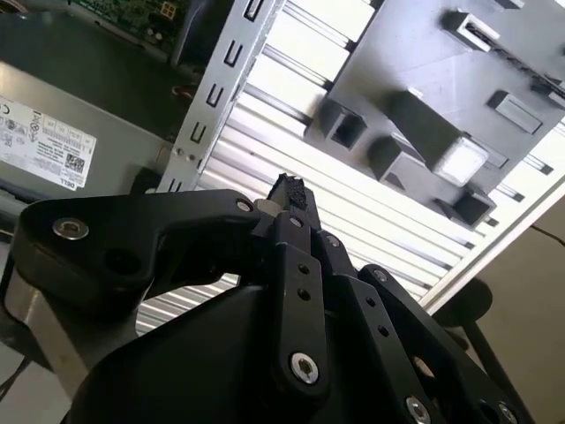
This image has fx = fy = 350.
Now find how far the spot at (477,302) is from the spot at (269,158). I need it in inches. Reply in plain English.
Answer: A straight line from the spot at (269,158) to the spot at (477,302) would be 63.1 in long.
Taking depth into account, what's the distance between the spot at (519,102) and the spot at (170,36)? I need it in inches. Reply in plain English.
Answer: The spot at (519,102) and the spot at (170,36) sit about 12.8 in from each other.
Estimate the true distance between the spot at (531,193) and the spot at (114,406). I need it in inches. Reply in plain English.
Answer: The spot at (531,193) and the spot at (114,406) are 18.5 in apart.
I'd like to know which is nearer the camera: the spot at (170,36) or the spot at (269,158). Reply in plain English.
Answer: In the depth comparison of the spot at (170,36) and the spot at (269,158), the closer one is the spot at (170,36).
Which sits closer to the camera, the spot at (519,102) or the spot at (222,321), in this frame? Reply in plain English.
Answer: In the comparison between the spot at (519,102) and the spot at (222,321), the closer to the camera is the spot at (222,321).
